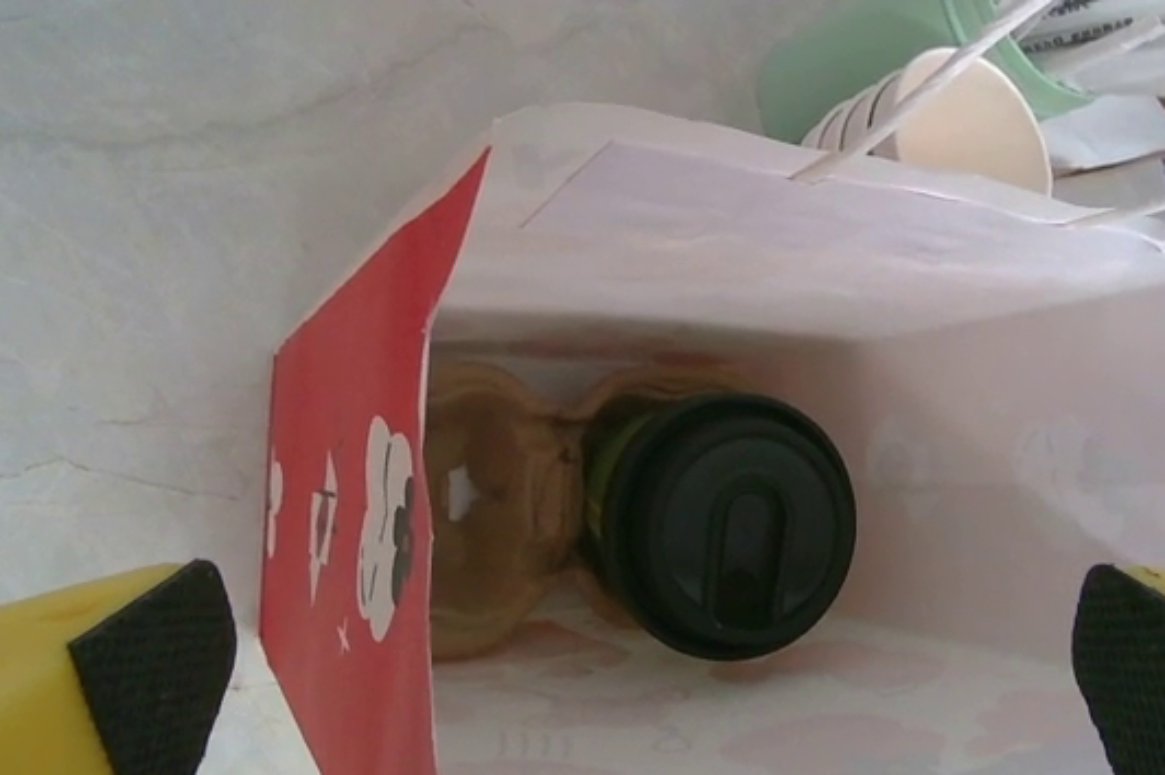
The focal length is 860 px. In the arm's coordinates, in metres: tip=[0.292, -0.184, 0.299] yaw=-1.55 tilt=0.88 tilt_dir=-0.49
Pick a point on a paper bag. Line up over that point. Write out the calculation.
Paper bag: at (1050, 399)
Going straight down, the gripper lands at: (292, 564)
Error right in the image ≈ 0.188 m
Error up in the image ≈ 0.047 m
Image right, in the arm's axes = (cos(yaw), sin(yaw)) = (cos(-1.55), sin(-1.55)) = (0.021, -1.000)
Image up, in the arm's axes = (-sin(yaw), cos(yaw)) = (1.000, 0.021)
Move = error right × image right + error up × image up = 0.188 × (0.021, -1.000) + 0.047 × (1.000, 0.021) = (0.051, -0.187) m
Goal = tip + move = (0.292, -0.184) + (0.051, -0.187) = (0.343, -0.371) m
Distance to move = √(0.051² + (-0.187)²) = 0.194 m
Lined up already (within 0.02 m)? 0.194 ≥ 0.02, so no
